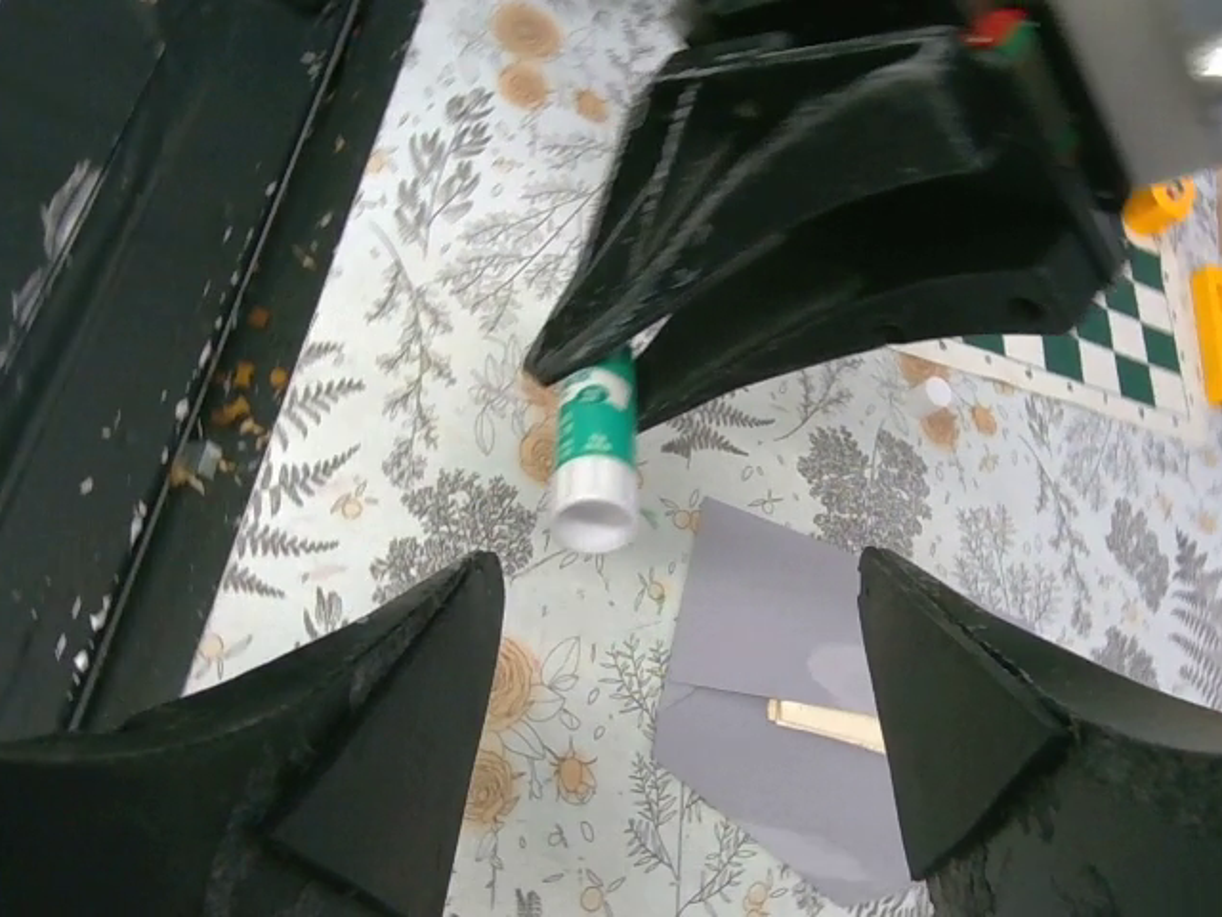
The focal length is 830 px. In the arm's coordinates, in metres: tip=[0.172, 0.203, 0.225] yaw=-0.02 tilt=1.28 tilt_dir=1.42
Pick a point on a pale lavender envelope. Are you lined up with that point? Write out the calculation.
Pale lavender envelope: at (766, 631)
Going straight down, the gripper lands at: (456, 695)
Error right in the image ≈ 0.146 m
Error up in the image ≈ 0.038 m
Image right, in the arm's axes = (cos(yaw), sin(yaw)) = (cos(-0.02), sin(-0.02)) = (1.000, -0.020)
Image up, in the arm's axes = (-sin(yaw), cos(yaw)) = (0.020, 1.000)
Move = error right × image right + error up × image up = 0.146 × (1.000, -0.020) + 0.038 × (0.020, 1.000) = (0.147, 0.035) m
Goal = tip + move = (0.172, 0.203) + (0.147, 0.035) = (0.319, 0.238) m
Distance to move = √(0.147² + 0.035²) = 0.151 m
Lined up (within 0.02 m)? 0.151 ≥ 0.02, so no
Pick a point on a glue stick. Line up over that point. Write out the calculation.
Glue stick: at (592, 486)
Going straight down, the gripper lands at: (456, 695)
Error right in the image ≈ -0.008 m (as if seen from straight overhead; perspective puts the point's pixel right of the landing spot)
Error up in the image ≈ 0.024 m
Image right, in the arm's axes = (cos(yaw), sin(yaw)) = (cos(-0.02), sin(-0.02)) = (1.000, -0.020)
Image up, in the arm's axes = (-sin(yaw), cos(yaw)) = (0.020, 1.000)
Move = error right × image right + error up × image up = -0.008 × (1.000, -0.020) + 0.024 × (0.020, 1.000) = (-0.008, 0.024) m
Goal = tip + move = (0.172, 0.203) + (-0.008, 0.024) = (0.164, 0.227) m
Distance to move = √((-0.008)² + 0.024²) = 0.025 m
Lined up before the move (within 0.02 m)? 0.025 ≥ 0.02, so no
